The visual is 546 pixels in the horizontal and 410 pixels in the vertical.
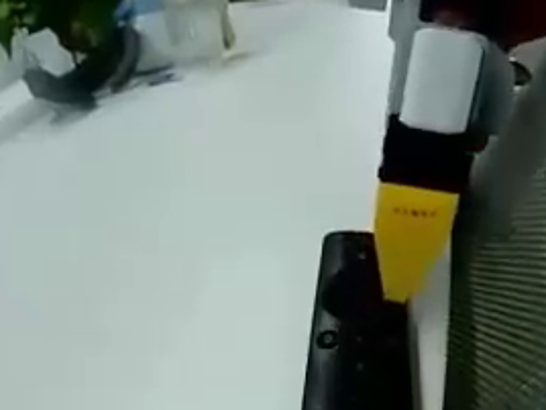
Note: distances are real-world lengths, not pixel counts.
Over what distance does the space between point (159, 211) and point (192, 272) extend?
0.236 ft

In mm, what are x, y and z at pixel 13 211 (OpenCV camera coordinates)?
(-225, -7, 324)

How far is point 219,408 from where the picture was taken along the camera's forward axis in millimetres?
147

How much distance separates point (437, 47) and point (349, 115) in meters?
0.260

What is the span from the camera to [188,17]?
0.571 metres

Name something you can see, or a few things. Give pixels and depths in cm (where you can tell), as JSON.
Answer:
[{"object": "white table", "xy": [33, 382], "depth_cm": 17.0}, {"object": "clear container", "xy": [196, 11]}]

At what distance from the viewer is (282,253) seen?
0.216m

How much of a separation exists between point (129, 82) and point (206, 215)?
42.1cm

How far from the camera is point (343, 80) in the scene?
452 millimetres

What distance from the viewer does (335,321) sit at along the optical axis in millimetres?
147

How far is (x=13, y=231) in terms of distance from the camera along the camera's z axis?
11.61 inches

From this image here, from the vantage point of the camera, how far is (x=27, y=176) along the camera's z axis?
382mm

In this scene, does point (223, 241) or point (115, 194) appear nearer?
point (223, 241)

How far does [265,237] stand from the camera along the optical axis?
23.1 centimetres

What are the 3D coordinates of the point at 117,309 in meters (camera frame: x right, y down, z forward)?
(-0.079, 0.048, 0.202)

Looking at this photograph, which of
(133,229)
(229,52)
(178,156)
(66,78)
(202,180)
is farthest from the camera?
(229,52)

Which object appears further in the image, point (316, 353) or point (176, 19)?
point (176, 19)

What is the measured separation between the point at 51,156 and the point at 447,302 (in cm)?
40.4
